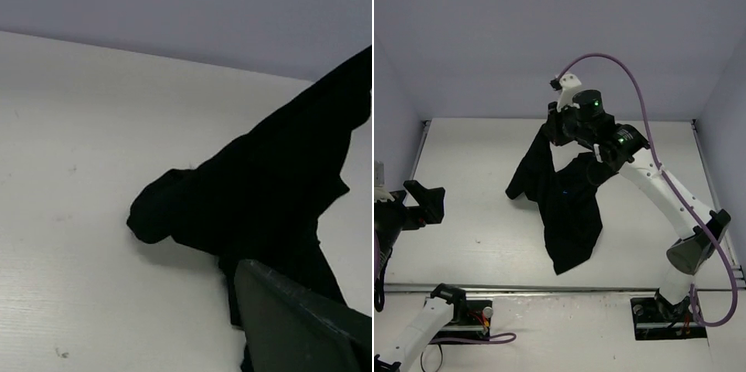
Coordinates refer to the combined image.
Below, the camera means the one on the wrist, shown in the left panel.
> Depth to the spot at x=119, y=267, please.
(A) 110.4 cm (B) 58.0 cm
B
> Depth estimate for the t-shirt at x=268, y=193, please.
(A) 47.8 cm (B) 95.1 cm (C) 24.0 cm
A
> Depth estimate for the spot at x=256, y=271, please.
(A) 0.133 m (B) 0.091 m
A
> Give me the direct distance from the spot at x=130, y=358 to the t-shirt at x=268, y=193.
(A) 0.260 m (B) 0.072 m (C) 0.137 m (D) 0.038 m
A
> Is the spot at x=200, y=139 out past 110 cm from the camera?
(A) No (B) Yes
A
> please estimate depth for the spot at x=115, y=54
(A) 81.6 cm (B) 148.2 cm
A
